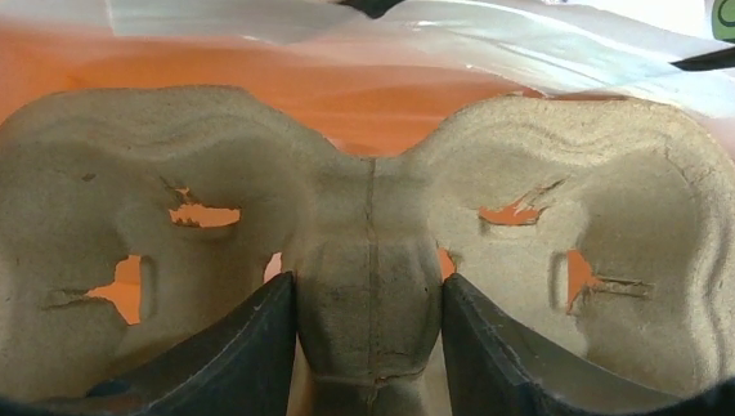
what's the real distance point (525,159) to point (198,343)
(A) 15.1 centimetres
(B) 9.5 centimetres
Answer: (B) 9.5 centimetres
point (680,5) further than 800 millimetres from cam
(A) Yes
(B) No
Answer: (B) No
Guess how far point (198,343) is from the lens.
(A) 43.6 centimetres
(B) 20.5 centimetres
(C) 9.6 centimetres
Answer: (C) 9.6 centimetres
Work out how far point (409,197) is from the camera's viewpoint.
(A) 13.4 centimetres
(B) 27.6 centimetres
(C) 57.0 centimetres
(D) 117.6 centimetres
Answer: (A) 13.4 centimetres
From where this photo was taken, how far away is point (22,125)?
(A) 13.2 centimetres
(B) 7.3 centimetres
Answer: (A) 13.2 centimetres
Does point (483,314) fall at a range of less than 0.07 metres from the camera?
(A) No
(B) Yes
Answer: (A) No
